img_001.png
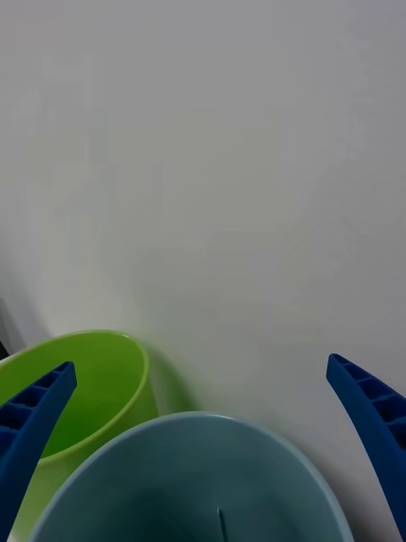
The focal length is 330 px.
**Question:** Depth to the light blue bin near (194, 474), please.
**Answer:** Close to 25.0 centimetres.

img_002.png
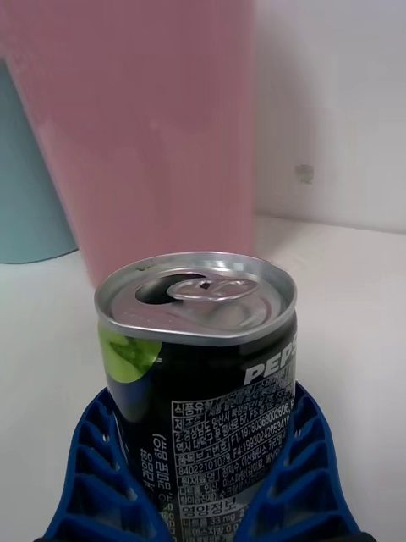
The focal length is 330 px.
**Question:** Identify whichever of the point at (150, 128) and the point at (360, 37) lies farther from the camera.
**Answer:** The point at (360, 37), by depth.

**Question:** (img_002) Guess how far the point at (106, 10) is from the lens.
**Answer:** I'd estimate 14.4 centimetres.

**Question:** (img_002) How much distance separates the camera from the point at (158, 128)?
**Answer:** Depth: 17.8 centimetres.

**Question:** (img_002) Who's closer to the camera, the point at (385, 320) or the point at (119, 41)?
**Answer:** The point at (119, 41) is closer to the camera.

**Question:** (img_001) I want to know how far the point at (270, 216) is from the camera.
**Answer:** I'd estimate 17.3 centimetres.

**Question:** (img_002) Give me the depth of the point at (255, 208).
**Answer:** The point at (255, 208) sits about 35.9 centimetres away.

